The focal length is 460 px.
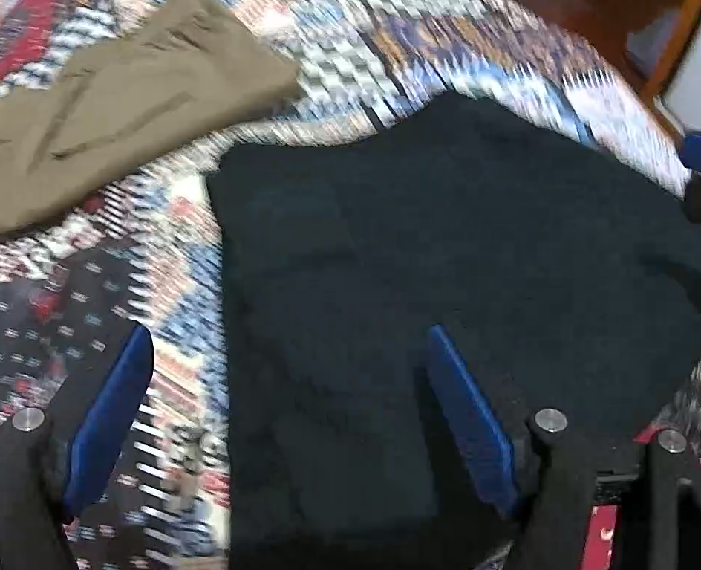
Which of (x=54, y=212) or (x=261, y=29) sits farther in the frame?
(x=261, y=29)

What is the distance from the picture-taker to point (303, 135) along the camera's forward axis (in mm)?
300

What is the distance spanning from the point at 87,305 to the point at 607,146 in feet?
1.430

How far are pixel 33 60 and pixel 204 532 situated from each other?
0.498 metres

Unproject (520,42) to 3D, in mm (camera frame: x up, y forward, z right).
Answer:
(259, 435, 199)

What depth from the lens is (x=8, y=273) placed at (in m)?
0.255

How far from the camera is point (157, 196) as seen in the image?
0.270 metres

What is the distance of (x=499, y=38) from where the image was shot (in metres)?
0.438

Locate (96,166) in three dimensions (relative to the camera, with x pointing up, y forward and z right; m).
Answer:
(0.077, 0.270, -0.172)

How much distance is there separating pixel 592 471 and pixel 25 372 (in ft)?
0.934

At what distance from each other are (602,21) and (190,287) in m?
2.252

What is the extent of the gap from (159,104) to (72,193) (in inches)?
3.50

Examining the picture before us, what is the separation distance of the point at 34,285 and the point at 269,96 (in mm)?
211

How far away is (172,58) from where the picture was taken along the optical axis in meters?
0.309

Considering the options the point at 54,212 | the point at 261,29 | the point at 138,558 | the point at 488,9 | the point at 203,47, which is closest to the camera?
the point at 138,558

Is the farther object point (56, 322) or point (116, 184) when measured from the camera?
point (116, 184)

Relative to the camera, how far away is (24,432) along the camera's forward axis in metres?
0.064

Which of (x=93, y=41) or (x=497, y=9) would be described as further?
(x=497, y=9)

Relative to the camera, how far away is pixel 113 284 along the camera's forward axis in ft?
0.793

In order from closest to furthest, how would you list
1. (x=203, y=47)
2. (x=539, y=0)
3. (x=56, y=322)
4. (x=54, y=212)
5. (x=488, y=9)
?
(x=56, y=322)
(x=54, y=212)
(x=203, y=47)
(x=488, y=9)
(x=539, y=0)

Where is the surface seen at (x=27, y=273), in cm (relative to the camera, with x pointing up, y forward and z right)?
(0.0, 25.8, -22.0)

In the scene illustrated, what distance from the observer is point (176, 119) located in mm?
278

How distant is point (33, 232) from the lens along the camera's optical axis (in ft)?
0.906
